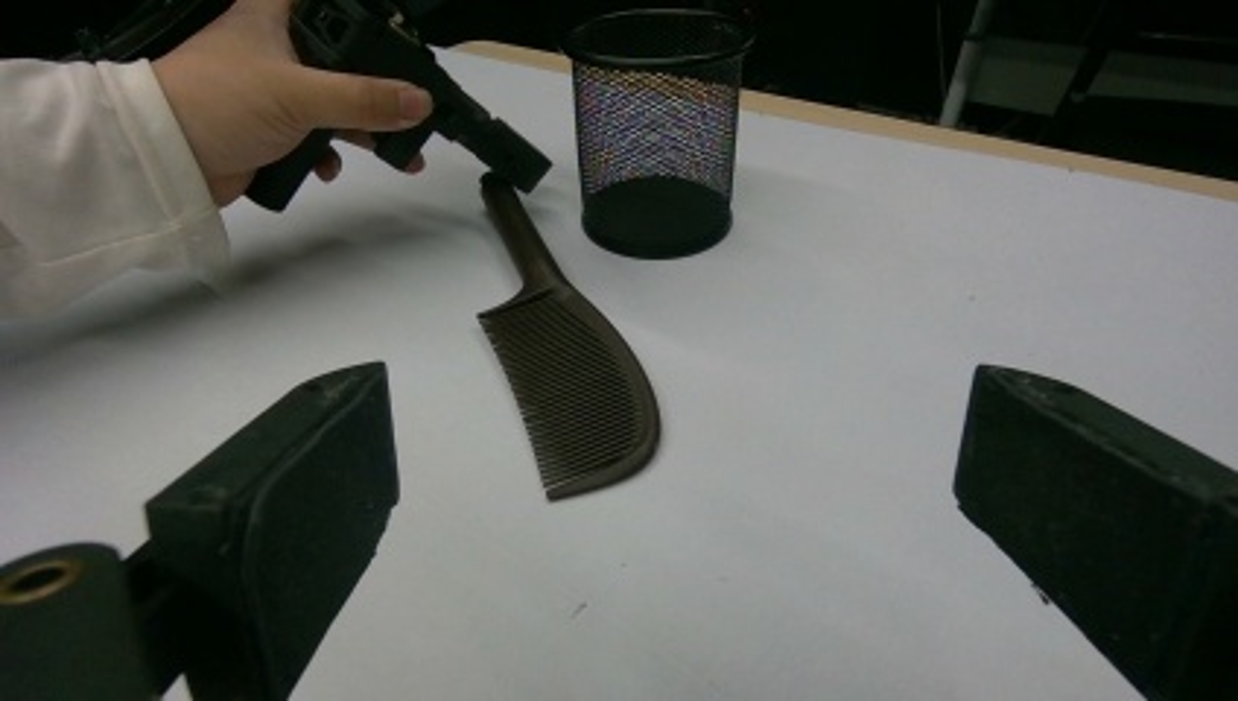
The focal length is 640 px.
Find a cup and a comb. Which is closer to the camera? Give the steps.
Cup: at (675, 121), depth ≈ 27.9 cm
Comb: at (579, 381), depth ≈ 25.1 cm
Comparison: 25.1 < 27.9
Closer to the camera: comb
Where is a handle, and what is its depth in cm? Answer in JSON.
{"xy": [527, 246], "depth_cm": 31.2}
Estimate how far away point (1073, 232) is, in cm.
33.0
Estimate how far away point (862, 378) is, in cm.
25.4
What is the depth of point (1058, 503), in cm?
7.7
